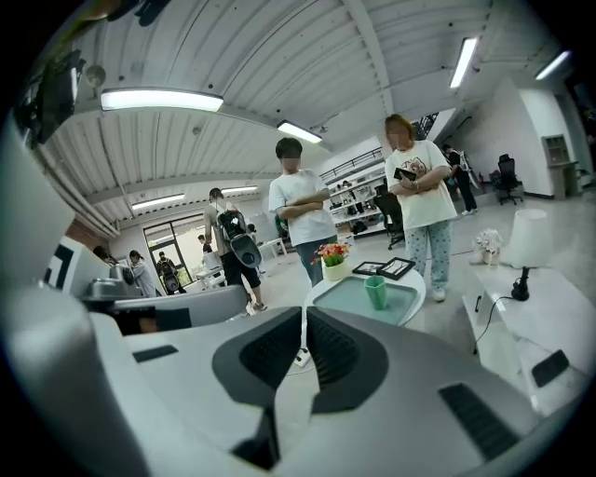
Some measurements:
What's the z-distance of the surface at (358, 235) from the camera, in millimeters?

3638 mm

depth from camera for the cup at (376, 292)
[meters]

0.360 m

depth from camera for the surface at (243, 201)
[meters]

4.644 m

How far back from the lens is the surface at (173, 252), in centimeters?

336.7 cm

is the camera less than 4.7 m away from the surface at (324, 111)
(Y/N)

Y

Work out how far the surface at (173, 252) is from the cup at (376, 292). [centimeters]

506.8 cm

